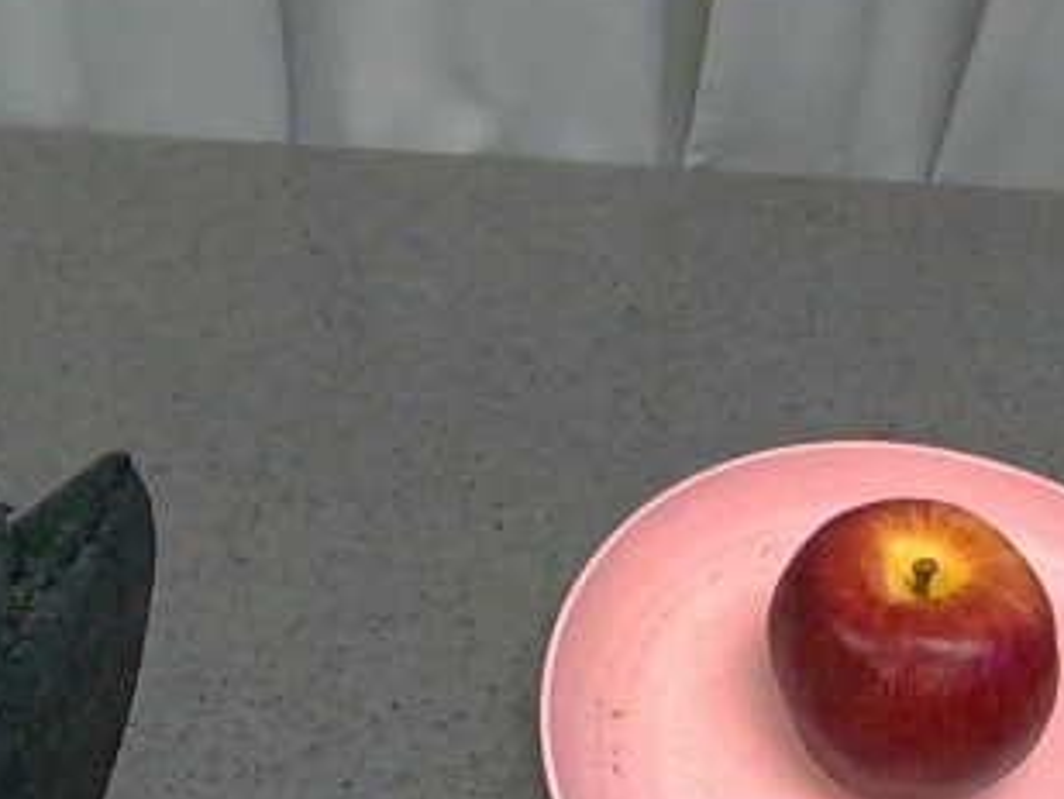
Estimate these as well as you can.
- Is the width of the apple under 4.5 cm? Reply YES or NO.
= NO
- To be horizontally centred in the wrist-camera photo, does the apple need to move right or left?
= left
